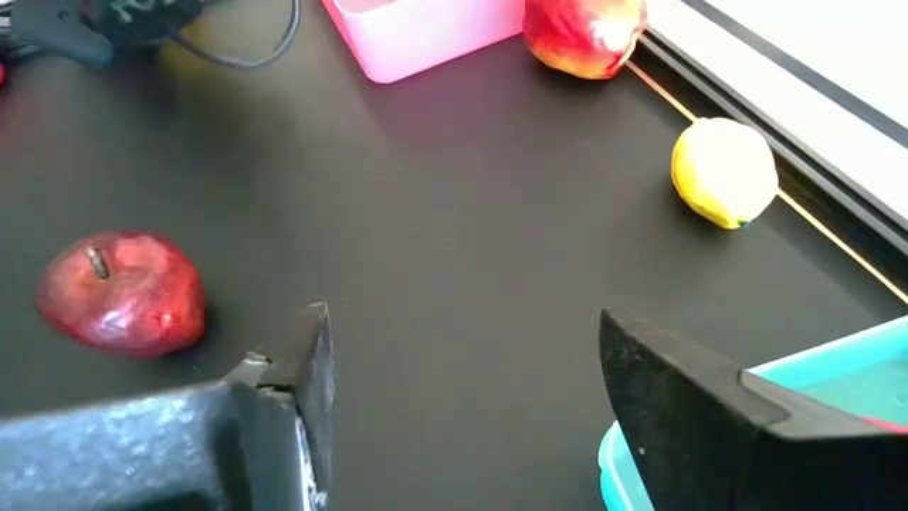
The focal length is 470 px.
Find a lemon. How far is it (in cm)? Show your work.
Position in the image: (724, 163)
Edge pixels: (685, 130), (764, 209)
Size in pixels = sqrt((764 - 685)**2 + (209 - 130)**2) = 112 px
Physical size ~ 6.3 cm
Distance from the camera = focal length * physical size / size in pixels = 470 * 6.3 / 112 = 26.4 cm
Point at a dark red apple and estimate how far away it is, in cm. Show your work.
Position in the image: (121, 293)
Edge pixels: (120, 232), (120, 352)
Size in pixels = 352 - 232 = 120 px
Physical size ~ 6.1 cm
Distance from the camera = focal length * physical size / size in pixels = 470 * 6.1 / 120 = 23.9 cm
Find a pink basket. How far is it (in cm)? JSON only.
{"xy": [405, 34], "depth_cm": 34.4}
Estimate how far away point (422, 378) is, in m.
0.248
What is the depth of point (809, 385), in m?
0.219
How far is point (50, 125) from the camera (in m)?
0.399
